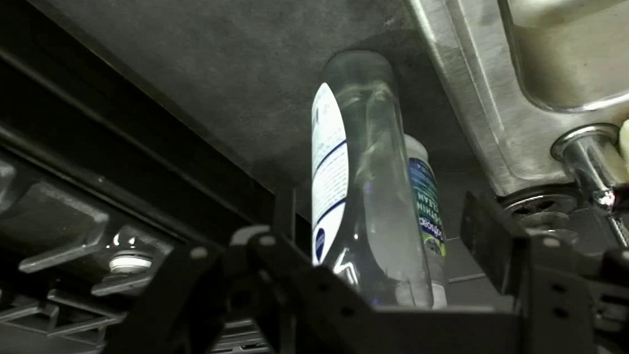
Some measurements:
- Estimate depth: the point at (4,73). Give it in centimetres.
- Roughly 20 centimetres from the viewpoint.
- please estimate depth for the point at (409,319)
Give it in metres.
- Somewhere near 0.09 metres.
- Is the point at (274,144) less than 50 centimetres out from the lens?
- Yes
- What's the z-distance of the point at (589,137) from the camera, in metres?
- 0.30 metres.
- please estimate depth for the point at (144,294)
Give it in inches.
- It's 4 inches away.
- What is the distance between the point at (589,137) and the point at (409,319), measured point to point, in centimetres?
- Somewhere around 29 centimetres.
